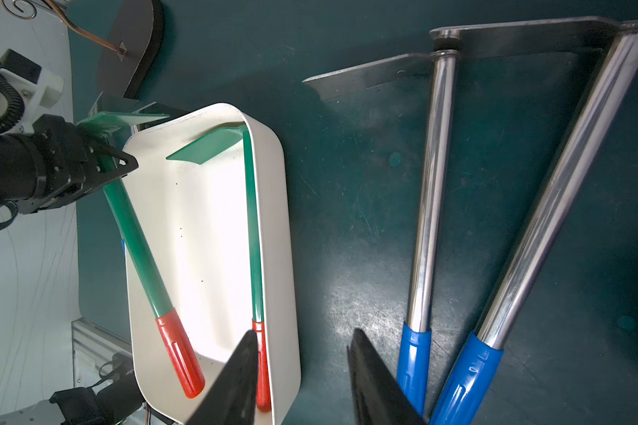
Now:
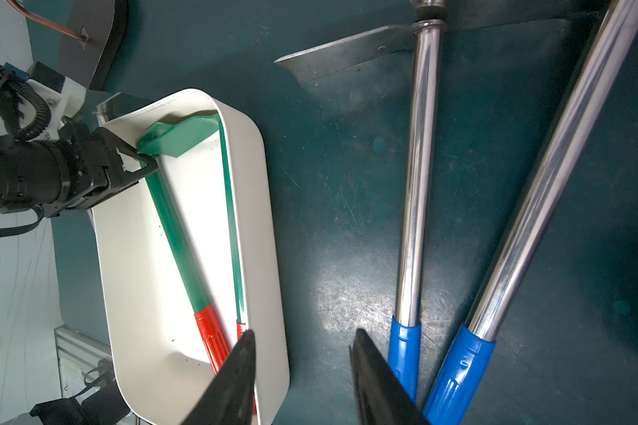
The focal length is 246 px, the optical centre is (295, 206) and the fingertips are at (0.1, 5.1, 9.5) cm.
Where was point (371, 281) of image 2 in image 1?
[384, 287]
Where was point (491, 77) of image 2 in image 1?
[503, 102]
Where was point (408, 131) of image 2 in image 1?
[423, 149]
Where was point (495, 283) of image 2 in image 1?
[504, 293]
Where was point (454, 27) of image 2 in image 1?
[469, 56]
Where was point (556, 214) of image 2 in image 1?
[562, 230]
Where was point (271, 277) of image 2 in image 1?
[286, 280]
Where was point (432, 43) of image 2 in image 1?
[448, 70]
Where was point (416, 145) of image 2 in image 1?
[431, 161]
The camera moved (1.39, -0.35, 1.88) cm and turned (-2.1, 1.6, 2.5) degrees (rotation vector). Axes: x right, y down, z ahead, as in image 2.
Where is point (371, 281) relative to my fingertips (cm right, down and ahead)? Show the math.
Match in image 1: (384, 287)
Lens distortion: small
With the camera's turn undone = (384, 287) rotated by (2.1, -1.6, -2.5) degrees = (379, 273)
Disparity in x = 379 − 371 = 8 px, too small to triangulate
Depth by eye ≈ 25.7 cm
Right of the camera ≈ 8.0 cm
Down from the camera ≈ 7.3 cm
Offset = (right, down, depth) − fingertips = (8.0, 7.3, 25.7) − (0.1, 5.1, 9.5) = (7.9, 2.2, 16.2) cm
Between the fingers? no
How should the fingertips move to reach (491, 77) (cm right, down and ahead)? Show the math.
Match in image 1: (503, 102)
Lens distortion: small
With the camera's turn undone = (503, 102) rotated by (2.1, -1.6, -2.5) degrees = (490, 85)
Disparity in y = 85 − 77 = 8 px, too small to triangulate
Depth by eye ≈ 20.2 cm
Right of the camera ≈ 16.2 cm
Down from the camera ≈ -9.9 cm
Offset = (right, down, depth) − fingertips = (16.2, -9.9, 20.2) − (0.1, 5.1, 9.5) = (16.1, -15.0, 10.7) cm
Between the fingers? no
